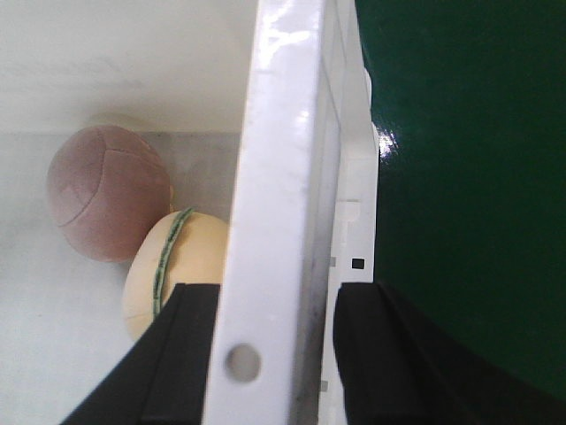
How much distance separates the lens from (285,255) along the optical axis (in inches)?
3.12

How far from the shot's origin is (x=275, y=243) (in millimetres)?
80

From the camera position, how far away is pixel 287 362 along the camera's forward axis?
0.071m

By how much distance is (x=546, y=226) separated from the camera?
0.287 m

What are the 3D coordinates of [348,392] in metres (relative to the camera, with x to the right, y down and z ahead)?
(0.013, 0.038, 0.085)

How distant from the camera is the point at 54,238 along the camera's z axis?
358mm

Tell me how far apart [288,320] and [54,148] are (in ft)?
1.214

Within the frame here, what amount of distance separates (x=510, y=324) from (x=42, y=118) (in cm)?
37.2

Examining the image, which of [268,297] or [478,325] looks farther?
[478,325]

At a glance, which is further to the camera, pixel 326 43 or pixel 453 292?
pixel 453 292

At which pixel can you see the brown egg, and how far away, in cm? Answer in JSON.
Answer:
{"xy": [107, 204], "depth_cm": 26.5}

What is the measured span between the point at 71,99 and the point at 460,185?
0.281 m

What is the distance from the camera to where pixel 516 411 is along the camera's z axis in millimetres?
62

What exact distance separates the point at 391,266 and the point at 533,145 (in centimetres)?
12.9

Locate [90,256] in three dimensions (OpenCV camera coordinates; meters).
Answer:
(-0.126, 0.039, 0.288)

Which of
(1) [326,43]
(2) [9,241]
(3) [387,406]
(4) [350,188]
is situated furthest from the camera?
(2) [9,241]

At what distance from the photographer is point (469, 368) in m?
0.073

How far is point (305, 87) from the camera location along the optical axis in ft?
0.301
